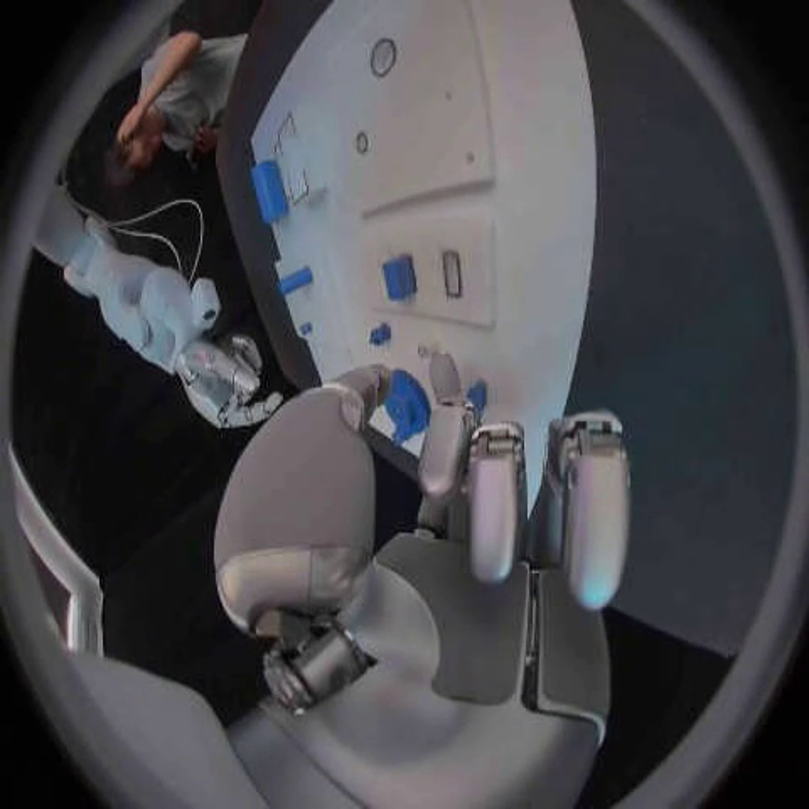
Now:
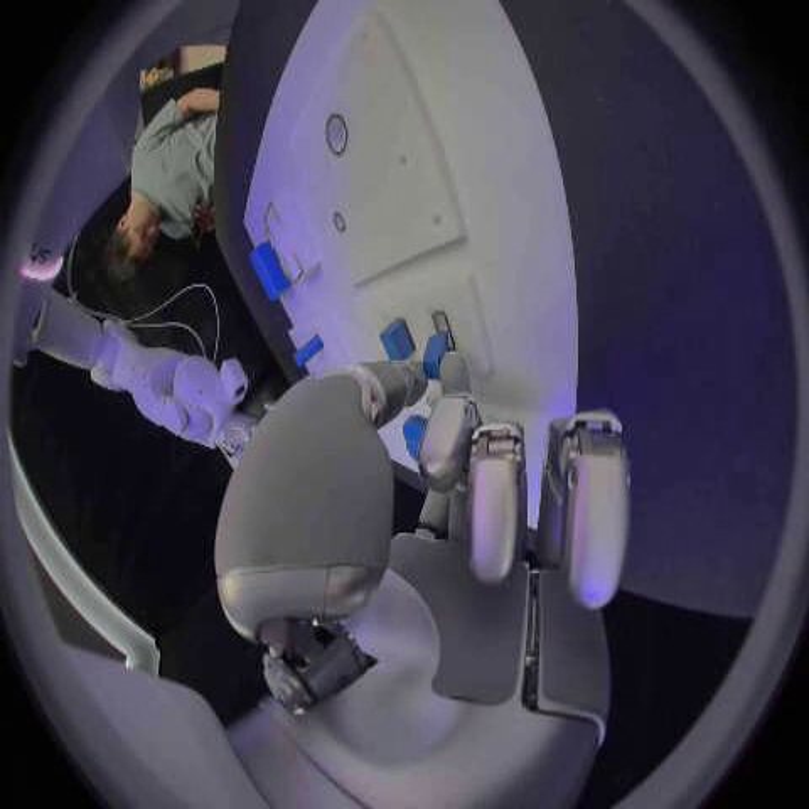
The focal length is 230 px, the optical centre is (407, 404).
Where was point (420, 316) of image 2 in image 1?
[430, 254]
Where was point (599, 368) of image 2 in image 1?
[601, 347]
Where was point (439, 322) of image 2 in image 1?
[448, 263]
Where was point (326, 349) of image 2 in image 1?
[314, 284]
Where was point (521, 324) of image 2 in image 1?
[533, 284]
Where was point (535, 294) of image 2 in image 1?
[552, 256]
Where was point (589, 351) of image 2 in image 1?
[594, 327]
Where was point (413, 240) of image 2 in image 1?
[440, 173]
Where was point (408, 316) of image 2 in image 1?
[416, 253]
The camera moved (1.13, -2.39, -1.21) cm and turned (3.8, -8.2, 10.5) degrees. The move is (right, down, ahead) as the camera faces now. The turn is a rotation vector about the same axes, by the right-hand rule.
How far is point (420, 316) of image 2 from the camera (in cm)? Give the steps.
Match in image 1: (430, 254)
Lens distortion: too large to triangulate
Depth ≈ 15.0 cm
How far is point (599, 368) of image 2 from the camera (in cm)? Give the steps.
Match in image 1: (601, 347)
Lens distortion: too large to triangulate
Depth ≈ 9.6 cm
